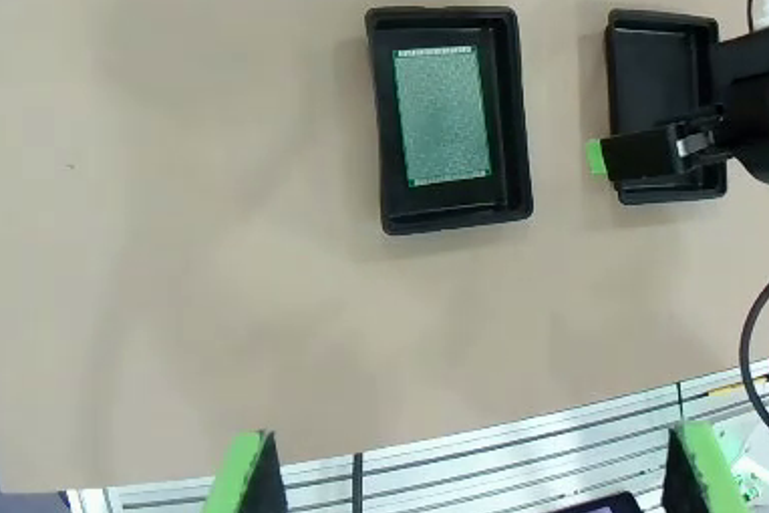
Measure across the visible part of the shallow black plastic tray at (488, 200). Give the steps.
True span ≈ 12.7 cm
Edges: (380, 122), (524, 111)
Apparent span = sqrt((524 - 380)^2 + (122 - 111)^2) = 144 px
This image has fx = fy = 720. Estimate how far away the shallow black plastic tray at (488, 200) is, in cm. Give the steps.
Depth = focal length * true span / apparent span = 720 * 12.7 / 144 = 63.5 cm
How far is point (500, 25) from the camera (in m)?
0.634
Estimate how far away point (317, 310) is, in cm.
60.7
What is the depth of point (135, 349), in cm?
54.9
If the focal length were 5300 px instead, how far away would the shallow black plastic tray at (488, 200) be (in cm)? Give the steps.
Depth = focal length * true span / apparent span = 5300 * 12.7 / 144 = 467.4 cm
